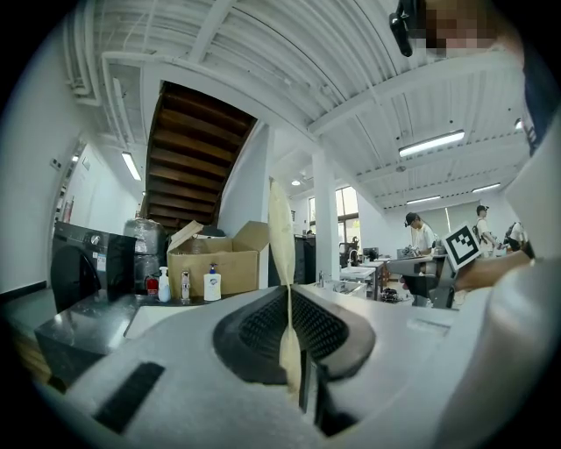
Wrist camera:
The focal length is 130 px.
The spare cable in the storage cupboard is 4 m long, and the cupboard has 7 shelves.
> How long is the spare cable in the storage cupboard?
4 m long
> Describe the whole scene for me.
A wide-angle view from a gripper shows a bright white room with a corrugated ceiling, exposed beams and a brown staircase. On the left, an open cardboard box and some bottles sit by a dark glossy surface, while people are at work among desks on the right. A pale, thin strip stands upright in the middle of the view.
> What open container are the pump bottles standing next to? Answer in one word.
Box
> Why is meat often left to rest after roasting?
Resting helps the meat keep more of its juices when it is cut.
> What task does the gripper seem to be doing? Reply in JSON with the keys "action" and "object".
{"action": "holding", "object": "thin, pale yellowish strip"}
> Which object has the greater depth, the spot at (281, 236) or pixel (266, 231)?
pixel (266, 231)
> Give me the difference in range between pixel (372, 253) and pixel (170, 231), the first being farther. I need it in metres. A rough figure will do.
2.9
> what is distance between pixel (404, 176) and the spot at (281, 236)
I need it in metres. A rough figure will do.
4.4
